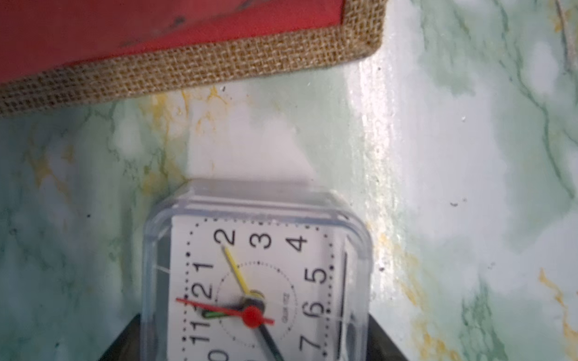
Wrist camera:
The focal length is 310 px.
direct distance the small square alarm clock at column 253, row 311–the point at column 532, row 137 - 0.114m
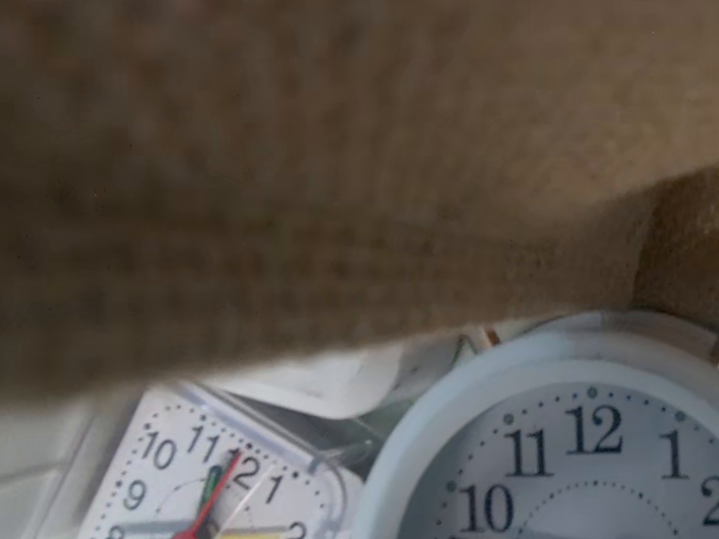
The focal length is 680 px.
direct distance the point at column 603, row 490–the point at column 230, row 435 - 0.082m
